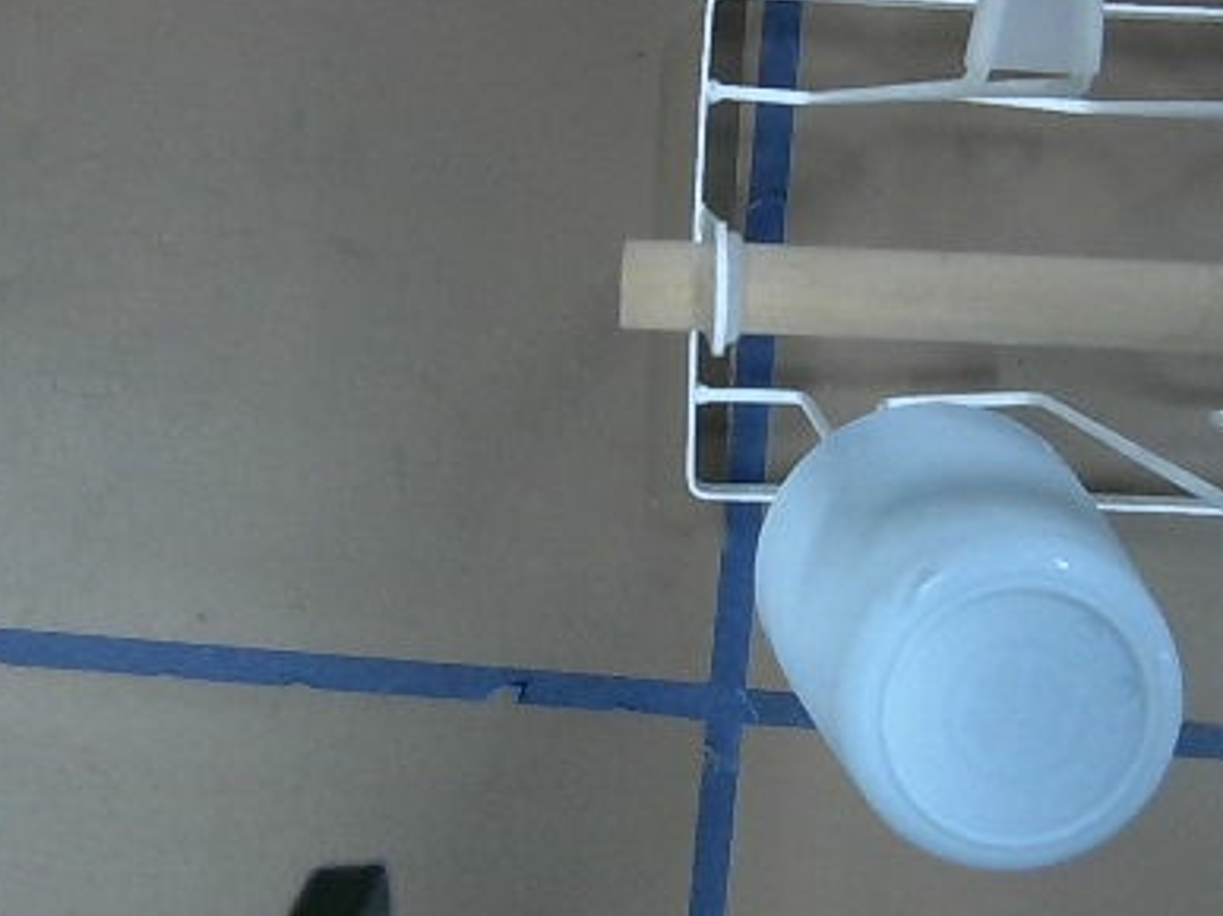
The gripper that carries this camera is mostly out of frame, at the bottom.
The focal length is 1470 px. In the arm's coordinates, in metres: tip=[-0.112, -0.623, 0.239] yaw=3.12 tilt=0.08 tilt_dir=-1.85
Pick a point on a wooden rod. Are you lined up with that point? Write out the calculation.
Wooden rod: pixel (829, 295)
Where the gripper would land: (772, 634)
Offset right in the picture ~ 0.007 m
Offset up in the picture ~ 0.065 m
Picture right, in the arm's axes = (cos(yaw), sin(yaw)) = (cos(3.12), sin(3.12)) = (-1.000, 0.022)
Picture up, in the arm's axes = (-sin(yaw), cos(yaw)) = (-0.022, -1.000)
Move = offset right * picture right + offset up * picture up = 0.007 * (-1.000, 0.022) + 0.065 * (-0.022, -1.000) = (-0.008, -0.065) m
Goal = tip + move = (-0.112, -0.623) + (-0.008, -0.065) = (-0.120, -0.688) m
Distance to move = sqrt((-0.008)**2 + (-0.065)**2) = 0.065 m
Lined up (within 0.02 m)? 0.065 >= 0.02, so no
